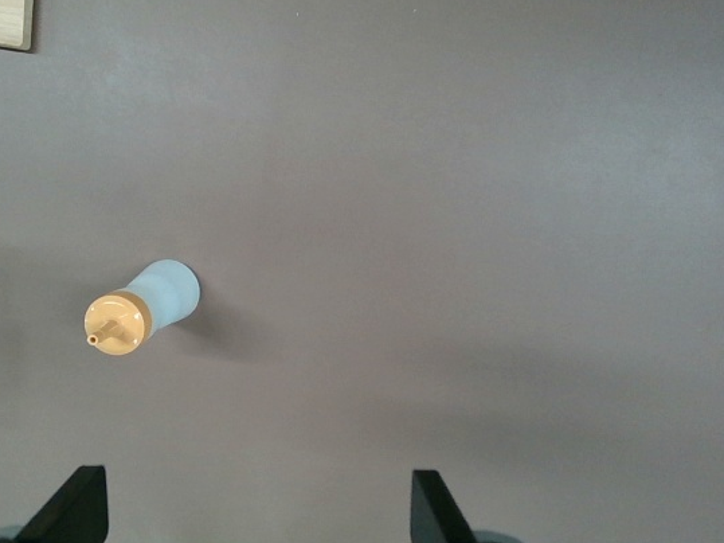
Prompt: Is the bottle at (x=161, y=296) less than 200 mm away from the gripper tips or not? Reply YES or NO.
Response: NO

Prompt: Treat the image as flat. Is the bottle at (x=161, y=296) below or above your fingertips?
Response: above

